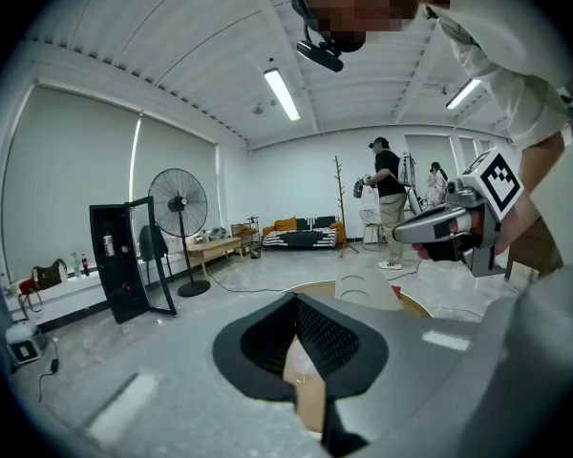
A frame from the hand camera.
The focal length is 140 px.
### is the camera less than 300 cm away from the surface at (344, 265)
Yes

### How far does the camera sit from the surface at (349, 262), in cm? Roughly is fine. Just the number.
200

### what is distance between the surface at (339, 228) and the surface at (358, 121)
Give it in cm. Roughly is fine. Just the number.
251

